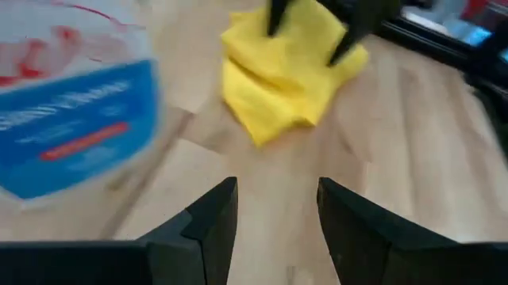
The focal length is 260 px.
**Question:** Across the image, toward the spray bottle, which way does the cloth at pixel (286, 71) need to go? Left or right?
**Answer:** left

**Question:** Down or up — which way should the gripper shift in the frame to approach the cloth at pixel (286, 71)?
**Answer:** up

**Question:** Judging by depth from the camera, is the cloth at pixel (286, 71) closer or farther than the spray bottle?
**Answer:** farther

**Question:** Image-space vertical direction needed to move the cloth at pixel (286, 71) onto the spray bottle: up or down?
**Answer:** down

